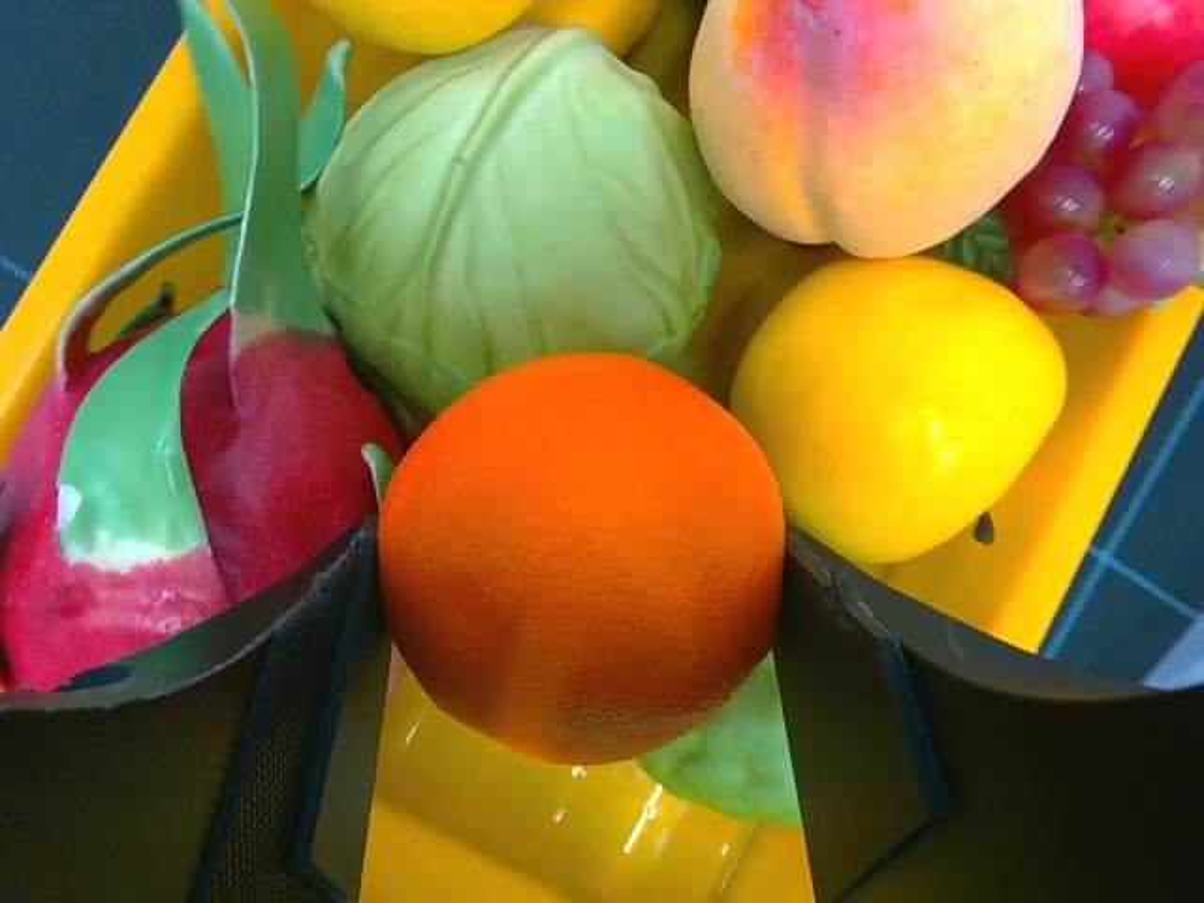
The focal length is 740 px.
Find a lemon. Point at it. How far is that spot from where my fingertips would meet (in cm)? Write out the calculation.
Where the fingertips would meet: at (587, 546), depth ≈ 14.9 cm
Lemon: at (900, 384), depth ≈ 16.4 cm
Forward = object depth - fingertip depth = 16.4 - 14.9 = 1.5 cm
Right of the fingertips ≈ 6.9 cm
Down from the fingertips ≈ -3.4 cm
Straight-line distance = √(forward² + right² + down²) = √(1.5² + 6.9² + (-3.4)²) = 7.8 cm
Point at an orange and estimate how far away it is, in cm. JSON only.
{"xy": [584, 525], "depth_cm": 11.0}
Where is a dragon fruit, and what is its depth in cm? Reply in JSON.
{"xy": [194, 456], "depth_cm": 12.8}
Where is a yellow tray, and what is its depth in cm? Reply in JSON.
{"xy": [475, 823], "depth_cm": 22.2}
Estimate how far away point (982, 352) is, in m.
0.162
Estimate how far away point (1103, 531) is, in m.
0.239
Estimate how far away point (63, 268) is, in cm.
15.6
